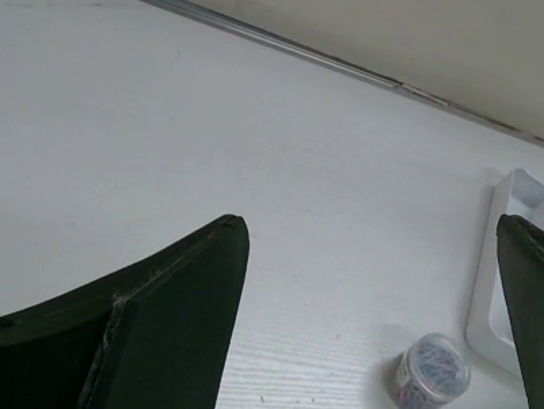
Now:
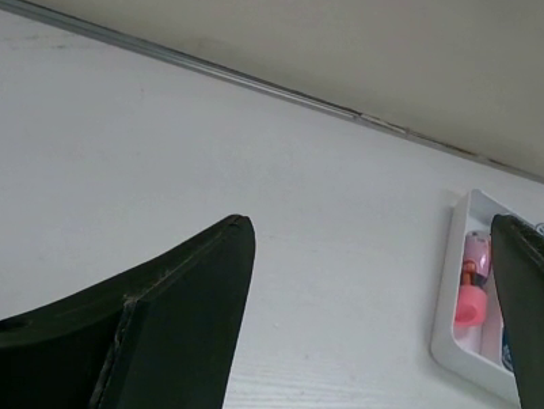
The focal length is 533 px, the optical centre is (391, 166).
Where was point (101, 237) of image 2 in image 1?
[133, 204]
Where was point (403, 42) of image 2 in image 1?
[450, 10]
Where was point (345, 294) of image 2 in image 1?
[379, 273]
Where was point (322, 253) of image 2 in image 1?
[357, 229]
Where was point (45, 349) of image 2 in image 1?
on the gripper
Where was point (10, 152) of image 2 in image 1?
[44, 113]
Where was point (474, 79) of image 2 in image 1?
[523, 52]
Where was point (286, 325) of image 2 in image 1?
[318, 303]
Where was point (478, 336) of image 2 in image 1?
hidden
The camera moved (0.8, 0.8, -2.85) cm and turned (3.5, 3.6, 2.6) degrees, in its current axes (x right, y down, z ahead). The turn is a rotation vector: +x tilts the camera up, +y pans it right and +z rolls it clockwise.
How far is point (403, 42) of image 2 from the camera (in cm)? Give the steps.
In image 1: (450, 10)
Lens distortion: small
Corrected for the turn = (450, 10) rotated by (-3.5, -3.6, -2.6) degrees = (409, 44)
Disparity in x = 409 - 403 = 6 px, too small to triangulate
Estimated depth ≈ 72.9 cm
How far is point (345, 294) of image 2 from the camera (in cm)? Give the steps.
In image 1: (379, 273)
Lens distortion: small
Corrected for the turn = (379, 273) rotated by (-3.5, -3.6, -2.6) degrees = (351, 309)
Disparity in y = 309 - 294 = 15 px
Pixels from centre = 309 - 166 = 143 px
Depth = (focal length · move down - pixels from centre · move ahead) / disparity = (533 · 0.8 - 143 · (-2.85)) / 15 = (426.4 - (-407.55)) / 15 = 833.95 / 15 = 55.6 cm
